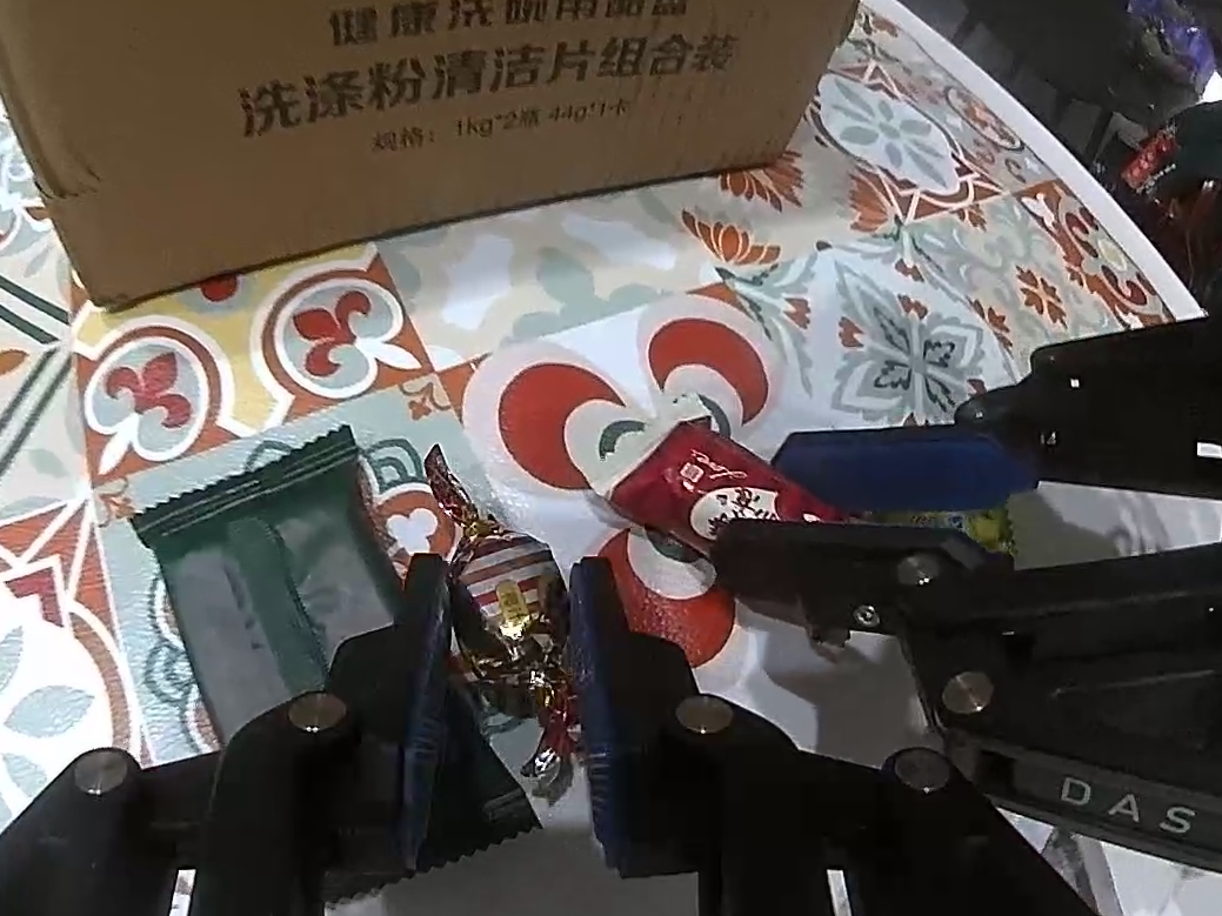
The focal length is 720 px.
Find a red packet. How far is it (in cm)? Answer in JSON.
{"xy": [696, 480], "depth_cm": 14.7}
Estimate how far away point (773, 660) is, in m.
0.148
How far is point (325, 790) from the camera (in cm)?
7.3
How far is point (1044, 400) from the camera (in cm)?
12.2
